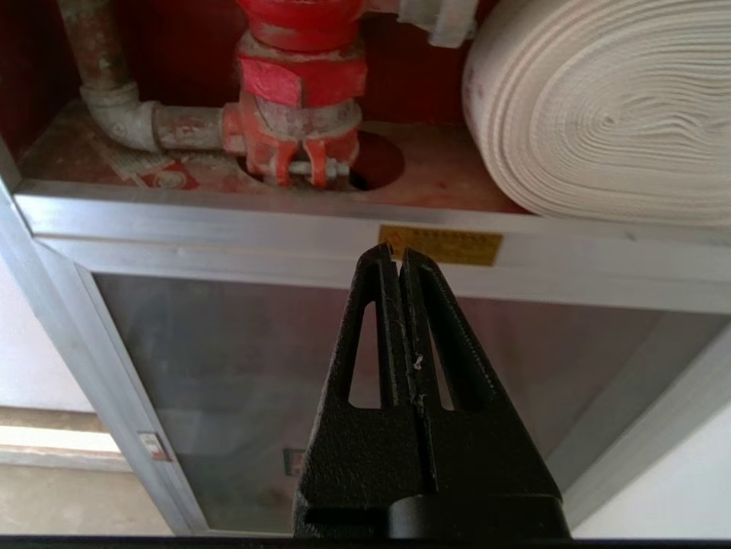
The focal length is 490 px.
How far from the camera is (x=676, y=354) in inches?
18.71

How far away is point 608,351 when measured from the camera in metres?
0.474

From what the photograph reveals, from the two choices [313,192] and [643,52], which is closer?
[643,52]

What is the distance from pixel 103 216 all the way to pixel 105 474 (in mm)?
1027

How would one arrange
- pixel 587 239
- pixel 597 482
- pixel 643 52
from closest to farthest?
1. pixel 643 52
2. pixel 587 239
3. pixel 597 482

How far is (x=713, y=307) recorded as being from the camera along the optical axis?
0.417 metres

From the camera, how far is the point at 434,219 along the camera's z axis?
0.364 metres

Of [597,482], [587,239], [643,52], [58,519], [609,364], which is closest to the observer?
[643,52]

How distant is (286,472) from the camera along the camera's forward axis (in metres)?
0.706

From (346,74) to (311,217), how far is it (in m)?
0.101

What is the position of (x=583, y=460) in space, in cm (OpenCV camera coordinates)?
(28.7, 24.3, 65.3)

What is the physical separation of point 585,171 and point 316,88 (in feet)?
0.668

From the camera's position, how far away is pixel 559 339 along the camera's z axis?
0.461 m

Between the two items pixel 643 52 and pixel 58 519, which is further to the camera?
pixel 58 519

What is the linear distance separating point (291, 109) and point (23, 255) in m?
0.248

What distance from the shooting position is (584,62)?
0.318 metres

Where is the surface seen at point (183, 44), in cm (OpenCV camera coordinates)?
(-14.9, -18.8, 40.3)

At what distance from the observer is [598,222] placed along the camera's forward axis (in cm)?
37.2

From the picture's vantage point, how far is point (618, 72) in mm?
322

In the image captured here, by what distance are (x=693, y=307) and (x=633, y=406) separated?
0.176m

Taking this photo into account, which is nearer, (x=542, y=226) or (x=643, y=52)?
(x=643, y=52)

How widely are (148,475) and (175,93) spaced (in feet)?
1.819

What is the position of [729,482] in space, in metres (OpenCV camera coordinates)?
(0.391, 0.223, 0.534)
